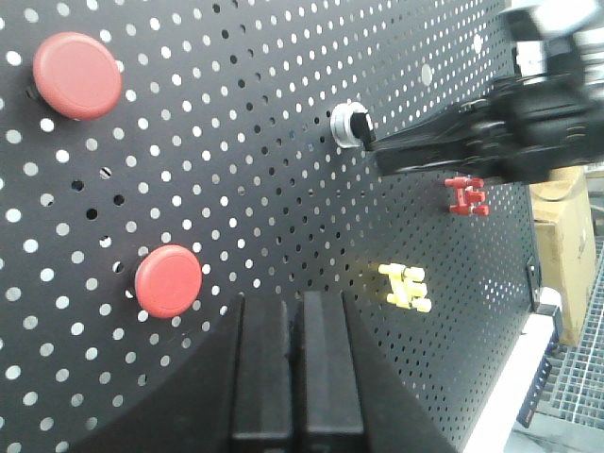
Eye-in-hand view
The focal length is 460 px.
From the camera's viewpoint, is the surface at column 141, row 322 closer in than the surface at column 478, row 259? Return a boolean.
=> True
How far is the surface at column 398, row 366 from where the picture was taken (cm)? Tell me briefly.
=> About 45.8 cm from the camera.
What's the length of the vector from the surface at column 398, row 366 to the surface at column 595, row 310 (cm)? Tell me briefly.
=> Roughly 144.6 cm.
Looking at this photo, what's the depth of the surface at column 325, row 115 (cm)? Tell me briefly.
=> It's 37.1 cm away.
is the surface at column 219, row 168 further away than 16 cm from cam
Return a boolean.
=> True
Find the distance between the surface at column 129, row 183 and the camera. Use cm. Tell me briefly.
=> The surface at column 129, row 183 sits about 25.1 cm away.
